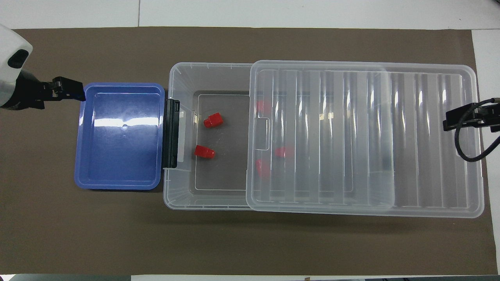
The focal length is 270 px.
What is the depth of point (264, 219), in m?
0.832
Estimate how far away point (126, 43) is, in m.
0.892
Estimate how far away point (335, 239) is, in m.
0.820
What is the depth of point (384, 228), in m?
0.821
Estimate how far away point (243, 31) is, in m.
0.896
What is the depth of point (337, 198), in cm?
66.2
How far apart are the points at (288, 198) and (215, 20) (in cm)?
63.9
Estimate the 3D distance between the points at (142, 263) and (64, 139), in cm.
46.3
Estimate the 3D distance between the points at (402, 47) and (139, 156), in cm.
93.0
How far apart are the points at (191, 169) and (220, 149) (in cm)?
11.0
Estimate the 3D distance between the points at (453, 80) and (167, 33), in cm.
85.6
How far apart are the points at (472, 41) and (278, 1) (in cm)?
66.1
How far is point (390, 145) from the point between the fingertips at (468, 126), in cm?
17.5
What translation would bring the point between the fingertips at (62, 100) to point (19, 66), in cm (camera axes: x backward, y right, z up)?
17.3, 5.7, 2.5
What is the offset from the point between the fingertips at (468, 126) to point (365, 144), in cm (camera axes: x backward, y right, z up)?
-15.6, -13.6, -3.6
